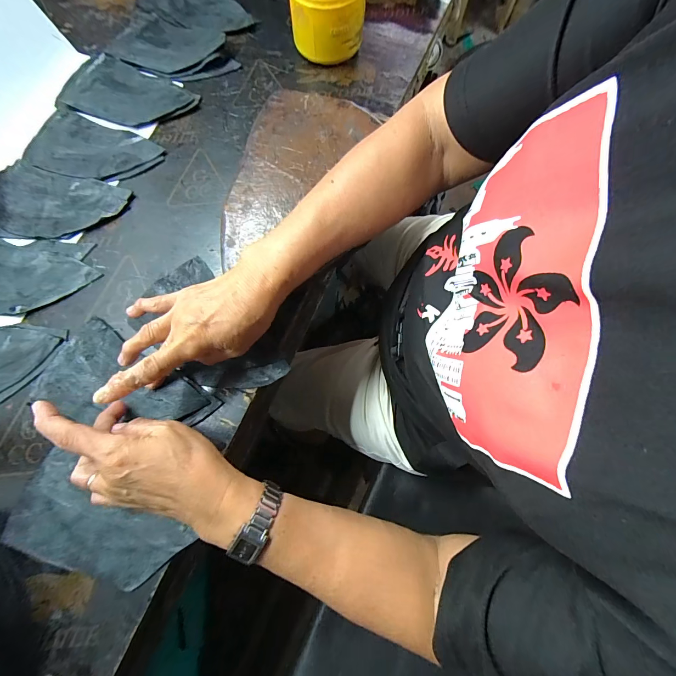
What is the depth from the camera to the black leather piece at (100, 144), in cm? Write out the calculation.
Edge pixels: (42, 126), (154, 165)
True span across the view ≈ 15.0 cm
Apparent span = √((154 − 42)² + (165 − 126)²) = 119 px
Focal length ≈ 320 px
Depth = focal length × true span ÷ apparent span = 320 × 15.0 ÷ 119 = 40.3 cm
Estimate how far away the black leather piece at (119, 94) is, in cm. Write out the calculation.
Edge pixels: (73, 74), (189, 110)
True span across the view ≈ 16.3 cm
Apparent span = √((189 − 73)² + (110 − 74)²) = 121 px
Depth = focal length × true span ÷ apparent span = 320 × 16.3 ÷ 121 = 43.1 cm
